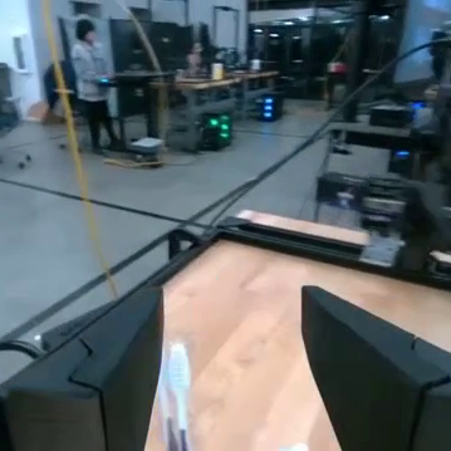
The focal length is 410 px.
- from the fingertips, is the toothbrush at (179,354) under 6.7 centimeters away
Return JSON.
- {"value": false}
